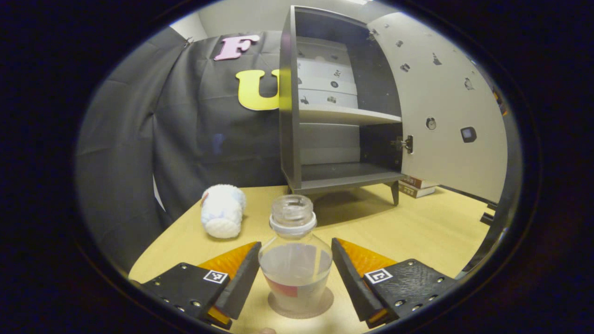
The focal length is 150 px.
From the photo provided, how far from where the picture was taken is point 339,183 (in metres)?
0.345

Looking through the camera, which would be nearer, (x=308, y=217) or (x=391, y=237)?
(x=308, y=217)

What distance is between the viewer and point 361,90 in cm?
57.1

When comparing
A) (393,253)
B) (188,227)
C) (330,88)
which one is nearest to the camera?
(393,253)

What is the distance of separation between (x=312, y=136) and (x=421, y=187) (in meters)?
0.533

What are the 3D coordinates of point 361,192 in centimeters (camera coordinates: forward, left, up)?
(60.7, -28.4, -12.6)

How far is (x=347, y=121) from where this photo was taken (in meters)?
0.507

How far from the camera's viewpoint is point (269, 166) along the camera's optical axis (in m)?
0.784

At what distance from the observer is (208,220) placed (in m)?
0.287

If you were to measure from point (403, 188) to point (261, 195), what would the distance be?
642 millimetres

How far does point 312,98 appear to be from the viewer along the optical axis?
1.908 ft

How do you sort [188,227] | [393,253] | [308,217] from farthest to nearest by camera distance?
[188,227] > [393,253] > [308,217]

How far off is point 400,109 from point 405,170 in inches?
9.03

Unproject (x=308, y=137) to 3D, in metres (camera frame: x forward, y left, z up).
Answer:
(0.595, -0.047, 0.138)

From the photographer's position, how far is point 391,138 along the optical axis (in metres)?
0.437

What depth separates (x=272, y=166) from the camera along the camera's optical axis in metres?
0.788

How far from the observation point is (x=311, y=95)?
57.8 cm

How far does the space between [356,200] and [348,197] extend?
0.040 meters

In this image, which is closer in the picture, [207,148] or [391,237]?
[391,237]

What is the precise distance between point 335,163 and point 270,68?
0.725m

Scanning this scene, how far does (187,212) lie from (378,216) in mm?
674

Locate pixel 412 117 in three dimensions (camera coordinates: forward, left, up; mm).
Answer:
(326, -346, 172)

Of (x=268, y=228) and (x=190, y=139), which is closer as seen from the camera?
(x=268, y=228)
